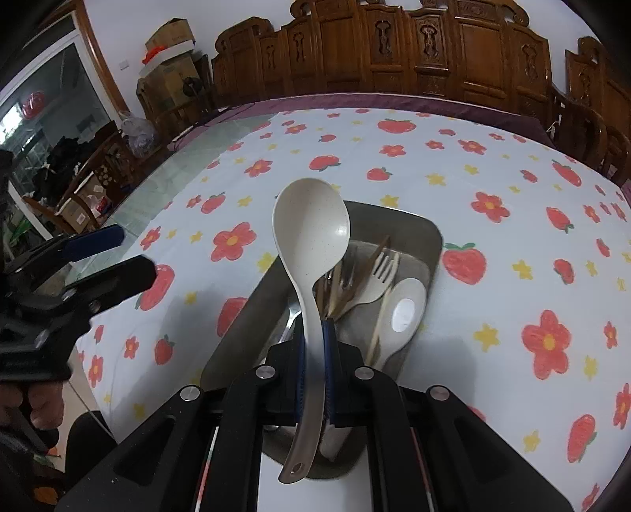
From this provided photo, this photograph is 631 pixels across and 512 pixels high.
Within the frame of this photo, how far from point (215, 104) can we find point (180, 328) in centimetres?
193.6

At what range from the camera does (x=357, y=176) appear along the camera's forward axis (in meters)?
0.331

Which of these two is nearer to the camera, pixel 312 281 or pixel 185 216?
pixel 312 281

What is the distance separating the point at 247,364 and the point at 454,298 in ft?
0.631

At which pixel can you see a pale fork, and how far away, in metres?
(380, 275), 0.217 metres

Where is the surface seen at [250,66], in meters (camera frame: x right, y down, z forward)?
(-0.418, -1.305, 1.152)

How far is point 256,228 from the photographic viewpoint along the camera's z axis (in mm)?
313

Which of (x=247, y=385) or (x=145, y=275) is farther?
(x=145, y=275)

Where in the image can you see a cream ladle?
(310, 236)

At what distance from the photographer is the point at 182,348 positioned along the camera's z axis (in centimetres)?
22.8

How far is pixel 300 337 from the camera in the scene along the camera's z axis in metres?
0.101

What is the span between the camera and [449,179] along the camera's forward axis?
28.7cm

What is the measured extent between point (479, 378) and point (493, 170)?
312mm

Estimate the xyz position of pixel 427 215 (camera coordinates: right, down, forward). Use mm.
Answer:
(133, -59, 258)

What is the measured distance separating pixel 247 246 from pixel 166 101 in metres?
1.814

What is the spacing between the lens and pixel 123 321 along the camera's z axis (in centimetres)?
27.4

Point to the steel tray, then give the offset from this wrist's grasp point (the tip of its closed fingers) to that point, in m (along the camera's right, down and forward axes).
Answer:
(427, 232), offset (0.094, -0.064, 0.058)

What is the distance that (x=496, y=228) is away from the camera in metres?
0.223

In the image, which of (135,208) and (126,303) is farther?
(135,208)

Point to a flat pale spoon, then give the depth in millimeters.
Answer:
[402,310], 186 millimeters

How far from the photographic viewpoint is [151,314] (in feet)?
0.883
